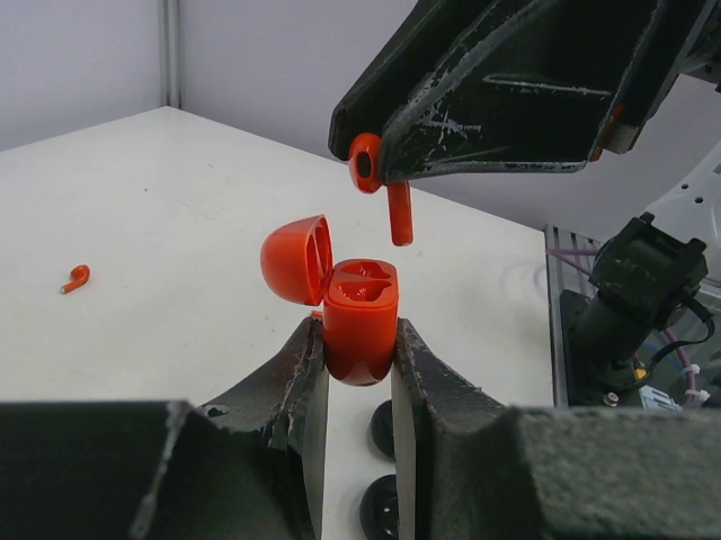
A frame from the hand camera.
Query: What is the depth value of point (432, 42)?
Result: approx. 11.7 cm
Query: farther from camera: point (539, 503) or point (210, 105)?
Result: point (210, 105)
Query: In three-dimensional space, how far apart are point (250, 325) and point (144, 358)?
Result: approx. 9.1 cm
Query: Estimate the distance that separates point (539, 503) and point (210, 105).
Result: approx. 90.8 cm
Query: Please verify whether the lens is less than 2.8 cm from point (273, 425). Reply YES or NO.
Result: NO
Query: the camera and point (250, 325) less than 70 cm apart? Reply YES or NO.
Result: YES
Query: So which is further, point (20, 227) or point (144, 358)?
Result: point (20, 227)
